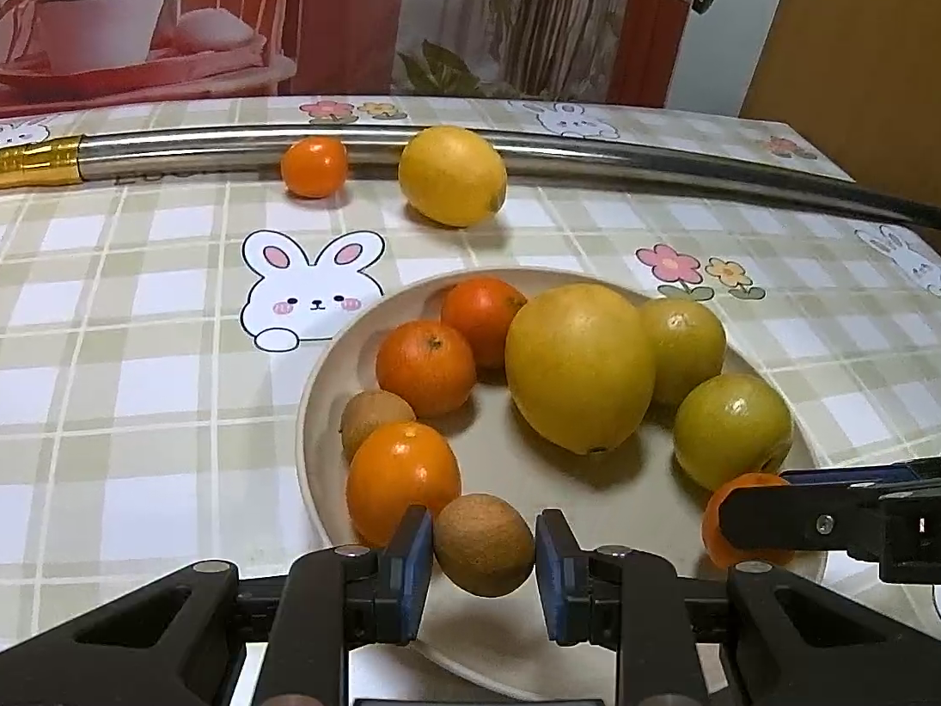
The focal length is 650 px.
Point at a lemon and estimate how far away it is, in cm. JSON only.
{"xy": [450, 177], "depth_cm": 30.4}
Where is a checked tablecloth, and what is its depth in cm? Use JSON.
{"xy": [62, 389], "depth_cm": 21.1}
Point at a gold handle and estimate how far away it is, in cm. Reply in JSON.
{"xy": [578, 156], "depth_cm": 38.1}
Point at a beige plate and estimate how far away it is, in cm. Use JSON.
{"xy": [320, 408], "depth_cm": 20.4}
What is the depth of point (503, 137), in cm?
36.9
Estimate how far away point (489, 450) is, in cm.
22.3
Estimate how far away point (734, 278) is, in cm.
34.5
